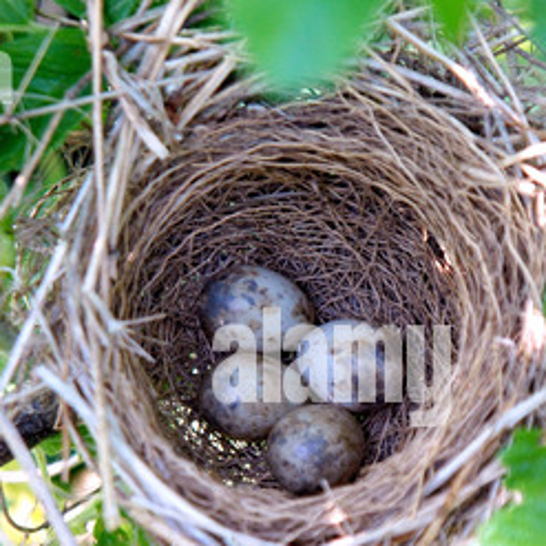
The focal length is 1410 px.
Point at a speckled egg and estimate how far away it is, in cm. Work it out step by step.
Pixel: (253, 310)
Edge pixels: (202, 315), (310, 306)
Span in pixels = √((310 − 202)² + (315 − 306)²) = 108 px
True span ≈ 2.5 cm
Depth = focal length × true span / span in pixels = 1410 × 2.5 / 108 = 32.6 cm
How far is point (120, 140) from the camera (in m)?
0.262
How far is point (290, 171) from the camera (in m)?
0.307
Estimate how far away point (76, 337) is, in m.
0.257
